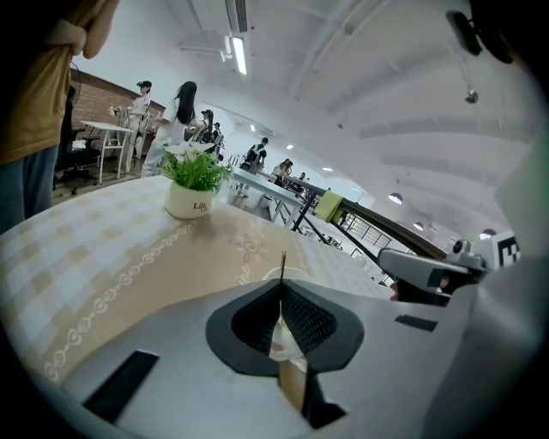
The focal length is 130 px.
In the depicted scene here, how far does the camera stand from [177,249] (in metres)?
0.189

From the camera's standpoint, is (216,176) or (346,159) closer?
(216,176)

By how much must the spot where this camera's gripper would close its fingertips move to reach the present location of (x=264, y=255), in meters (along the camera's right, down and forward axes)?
(-0.036, 0.038, 0.190)

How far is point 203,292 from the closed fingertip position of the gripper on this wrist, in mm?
129

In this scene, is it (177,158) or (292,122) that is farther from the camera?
(292,122)

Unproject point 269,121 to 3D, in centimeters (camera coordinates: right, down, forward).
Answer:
(-19.1, -281.2, 325.1)

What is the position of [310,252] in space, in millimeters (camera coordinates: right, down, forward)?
(117, 122, 433)

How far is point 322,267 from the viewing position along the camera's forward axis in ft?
1.247

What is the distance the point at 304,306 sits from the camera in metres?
0.073

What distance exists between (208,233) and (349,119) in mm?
4401

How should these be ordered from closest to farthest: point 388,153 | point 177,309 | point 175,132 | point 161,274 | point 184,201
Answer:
point 177,309, point 161,274, point 184,201, point 175,132, point 388,153

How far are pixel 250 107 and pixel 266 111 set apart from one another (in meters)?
0.464

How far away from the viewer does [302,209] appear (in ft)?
5.352

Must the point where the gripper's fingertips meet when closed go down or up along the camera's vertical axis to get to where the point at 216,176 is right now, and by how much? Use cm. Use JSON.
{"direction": "up", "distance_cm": 15.1}

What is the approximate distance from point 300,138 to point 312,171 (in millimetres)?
1351

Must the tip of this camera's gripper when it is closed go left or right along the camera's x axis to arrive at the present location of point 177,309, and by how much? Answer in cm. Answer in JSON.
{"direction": "left", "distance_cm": 12.7}

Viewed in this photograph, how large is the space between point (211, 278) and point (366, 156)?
5058 mm

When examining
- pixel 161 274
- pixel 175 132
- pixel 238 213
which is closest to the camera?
pixel 161 274

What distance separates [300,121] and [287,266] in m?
4.259

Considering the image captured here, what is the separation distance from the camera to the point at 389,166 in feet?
11.652

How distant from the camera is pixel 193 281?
0.518ft

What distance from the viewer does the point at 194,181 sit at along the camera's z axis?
243 mm

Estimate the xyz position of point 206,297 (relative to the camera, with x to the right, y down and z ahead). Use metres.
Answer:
(-0.096, 0.109, 0.149)

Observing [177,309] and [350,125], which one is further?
[350,125]

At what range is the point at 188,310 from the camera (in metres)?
0.120

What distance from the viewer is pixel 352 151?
3.530m

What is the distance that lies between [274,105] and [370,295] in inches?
175.85
